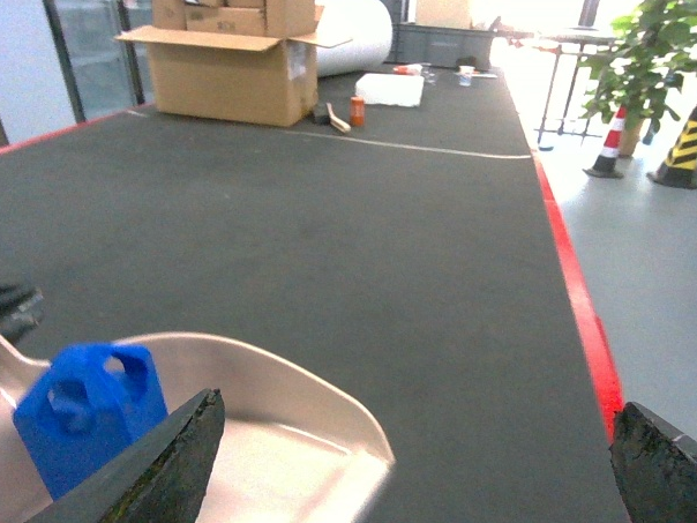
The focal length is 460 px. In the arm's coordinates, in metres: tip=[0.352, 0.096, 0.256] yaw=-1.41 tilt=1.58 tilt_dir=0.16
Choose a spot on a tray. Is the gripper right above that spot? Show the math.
Tray: pixel (282, 439)
Going straight down, the gripper lands: below the picture
Gap right in the picture ~ -0.059 m
Gap up in the picture ~ 0.112 m
Picture right, in the arm's axes = (cos(yaw), sin(yaw)) = (cos(-1.41), sin(-1.41)) = (0.160, -0.987)
Picture up, in the arm's axes = (-sin(yaw), cos(yaw)) = (0.987, 0.160)
Move = gap right * picture right + gap up * picture up = -0.059 * (0.160, -0.987) + 0.112 * (0.987, 0.160) = (0.101, 0.076) m
Goal = tip + move = (0.352, 0.096) + (0.101, 0.076) = (0.453, 0.172) m
Length of the move = sqrt(0.101**2 + 0.076**2) = 0.126 m
Lined up (within 0.02 m)? 0.126 >= 0.02, so no
